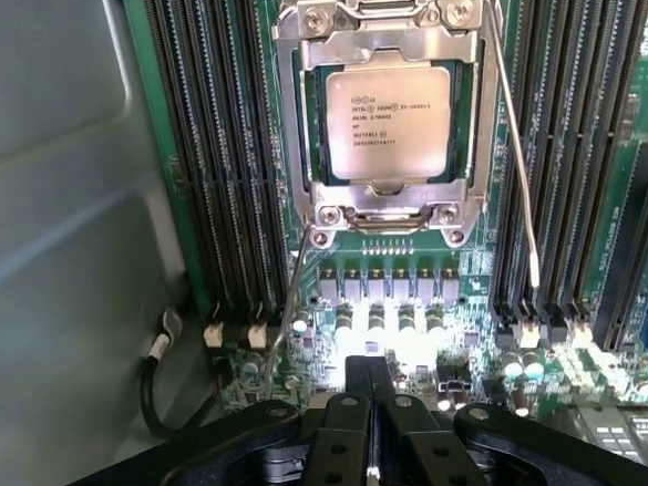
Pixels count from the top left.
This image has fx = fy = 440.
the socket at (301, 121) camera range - 16 centimetres
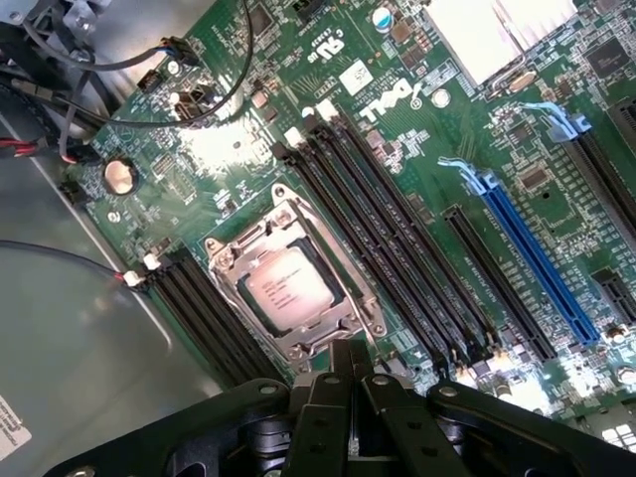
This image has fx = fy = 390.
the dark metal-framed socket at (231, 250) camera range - 23 centimetres
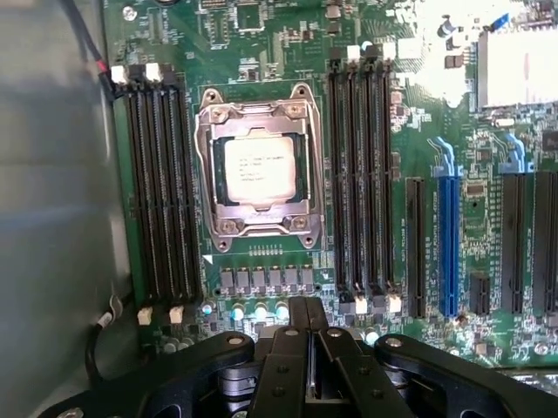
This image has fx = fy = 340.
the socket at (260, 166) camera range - 21 centimetres
